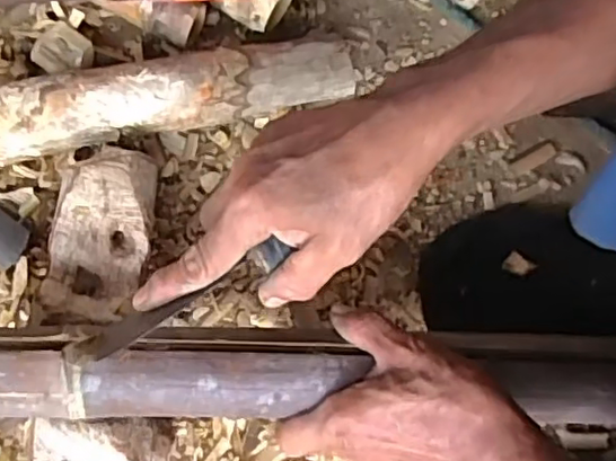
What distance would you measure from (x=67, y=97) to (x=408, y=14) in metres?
0.316

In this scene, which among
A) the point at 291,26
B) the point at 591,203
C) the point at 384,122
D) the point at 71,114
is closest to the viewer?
the point at 384,122

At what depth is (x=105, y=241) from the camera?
0.498 m

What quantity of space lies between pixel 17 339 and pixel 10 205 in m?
0.149

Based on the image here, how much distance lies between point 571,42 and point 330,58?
0.745ft

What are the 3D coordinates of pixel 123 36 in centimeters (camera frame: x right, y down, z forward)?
(-16.7, -17.6, 60.3)

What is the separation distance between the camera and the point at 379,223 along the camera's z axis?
1.209ft

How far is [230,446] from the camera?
51.3cm

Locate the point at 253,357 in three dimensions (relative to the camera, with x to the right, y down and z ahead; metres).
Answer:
(-0.036, 0.079, 0.445)

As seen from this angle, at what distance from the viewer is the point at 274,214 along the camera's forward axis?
358 mm

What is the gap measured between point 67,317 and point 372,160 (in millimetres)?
245

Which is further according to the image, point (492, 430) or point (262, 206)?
point (492, 430)

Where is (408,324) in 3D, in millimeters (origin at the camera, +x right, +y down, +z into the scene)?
(74, 70, 560)

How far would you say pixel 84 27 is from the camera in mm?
596

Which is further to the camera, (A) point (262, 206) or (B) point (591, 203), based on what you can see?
(B) point (591, 203)

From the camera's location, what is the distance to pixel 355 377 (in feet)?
1.488

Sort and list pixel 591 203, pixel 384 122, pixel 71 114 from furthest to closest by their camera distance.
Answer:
pixel 71 114, pixel 591 203, pixel 384 122

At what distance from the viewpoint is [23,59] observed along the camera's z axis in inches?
22.69

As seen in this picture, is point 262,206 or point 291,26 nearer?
point 262,206

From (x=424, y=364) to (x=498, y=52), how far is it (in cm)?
18.3

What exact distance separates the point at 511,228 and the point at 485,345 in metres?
0.128

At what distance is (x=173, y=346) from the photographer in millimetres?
442

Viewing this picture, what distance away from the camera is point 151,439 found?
477mm
